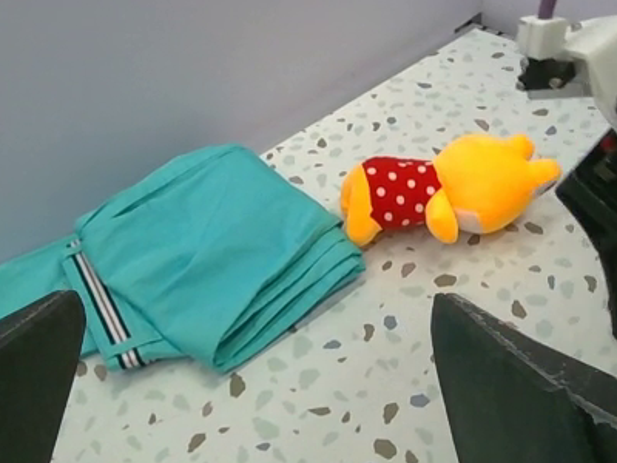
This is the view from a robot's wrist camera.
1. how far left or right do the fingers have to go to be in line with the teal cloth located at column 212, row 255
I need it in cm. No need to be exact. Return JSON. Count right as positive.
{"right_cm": -6}
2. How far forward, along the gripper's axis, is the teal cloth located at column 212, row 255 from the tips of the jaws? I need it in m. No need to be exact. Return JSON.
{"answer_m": 0.27}
